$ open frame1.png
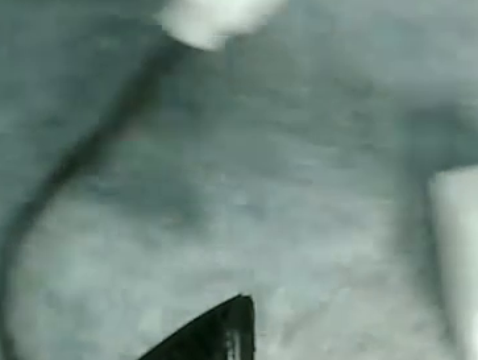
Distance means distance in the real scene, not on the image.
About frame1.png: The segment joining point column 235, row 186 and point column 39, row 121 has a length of 4.3 centimetres.
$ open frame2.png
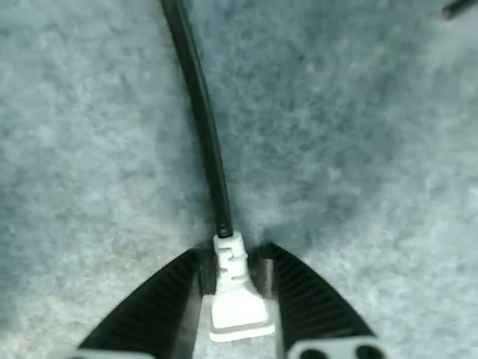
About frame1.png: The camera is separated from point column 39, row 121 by 13.1 centimetres.
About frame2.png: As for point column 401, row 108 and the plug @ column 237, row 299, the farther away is the plug @ column 237, row 299.
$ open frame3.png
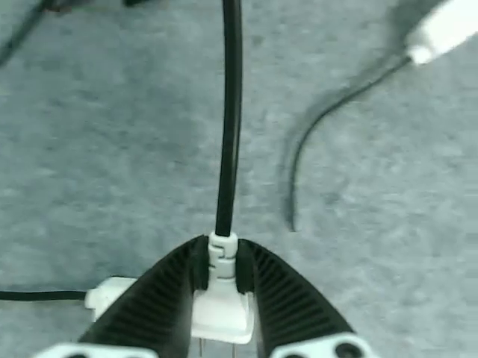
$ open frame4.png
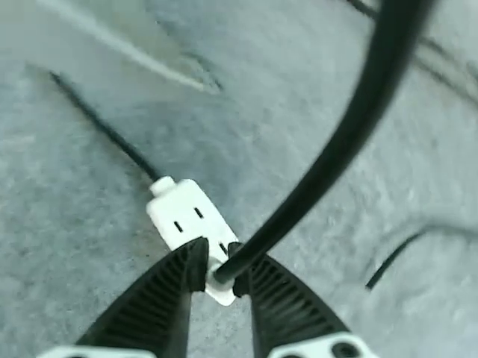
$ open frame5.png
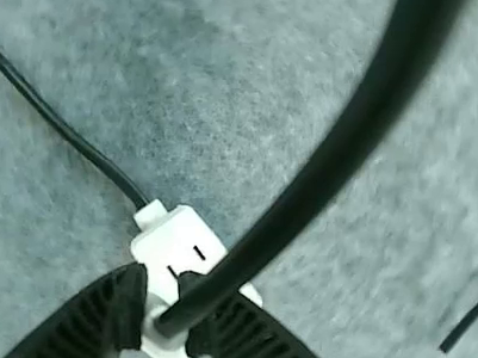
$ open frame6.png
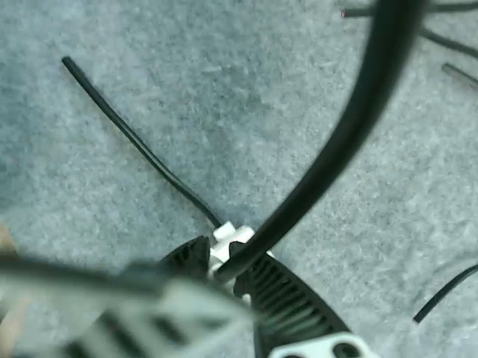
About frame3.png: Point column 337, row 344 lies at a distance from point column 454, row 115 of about 17.4 centimetres.
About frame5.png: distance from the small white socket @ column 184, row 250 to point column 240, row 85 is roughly 7.2 centimetres
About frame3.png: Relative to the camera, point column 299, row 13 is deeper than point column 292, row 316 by 10.8 centimetres.
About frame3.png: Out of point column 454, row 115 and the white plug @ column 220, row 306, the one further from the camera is point column 454, row 115.
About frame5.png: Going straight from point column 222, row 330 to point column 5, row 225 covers 12.8 centimetres.
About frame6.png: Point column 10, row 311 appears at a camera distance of 18.7 centimetres.
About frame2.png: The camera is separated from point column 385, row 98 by 8.5 centimetres.
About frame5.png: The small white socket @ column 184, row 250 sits 19.3 centimetres from the camera.
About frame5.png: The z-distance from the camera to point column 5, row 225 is 19.8 centimetres.
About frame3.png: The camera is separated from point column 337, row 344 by 7.5 centimetres.
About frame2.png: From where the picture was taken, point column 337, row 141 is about 9.0 centimetres away.
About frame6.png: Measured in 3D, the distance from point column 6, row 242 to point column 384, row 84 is 21.1 centimetres.
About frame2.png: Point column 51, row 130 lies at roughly 9.3 centimetres from the camera.
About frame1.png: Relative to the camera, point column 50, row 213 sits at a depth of 13.9 centimetres.
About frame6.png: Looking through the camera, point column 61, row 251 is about 19.0 centimetres away.
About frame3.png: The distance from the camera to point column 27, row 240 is 21.3 centimetres.
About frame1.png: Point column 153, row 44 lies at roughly 12.3 centimetres from the camera.
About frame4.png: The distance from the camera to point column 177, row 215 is 16.2 centimetres.
